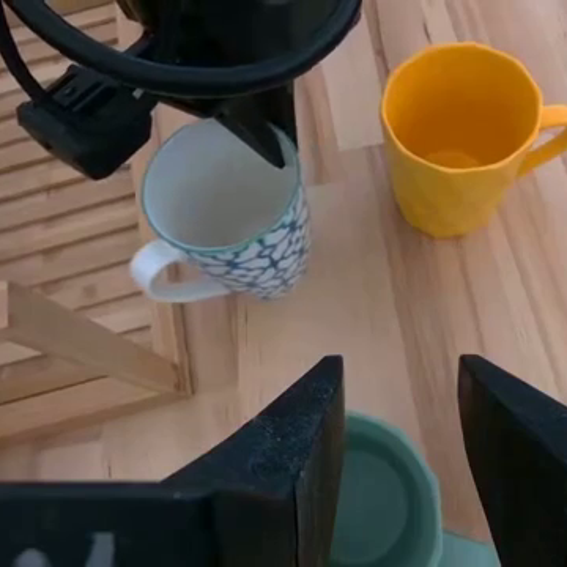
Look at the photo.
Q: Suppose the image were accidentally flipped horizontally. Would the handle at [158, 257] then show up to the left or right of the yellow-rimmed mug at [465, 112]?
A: right
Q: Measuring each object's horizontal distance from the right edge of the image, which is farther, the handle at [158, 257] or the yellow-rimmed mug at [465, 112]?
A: the handle
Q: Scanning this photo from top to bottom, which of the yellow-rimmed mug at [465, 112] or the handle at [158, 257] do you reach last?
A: the handle
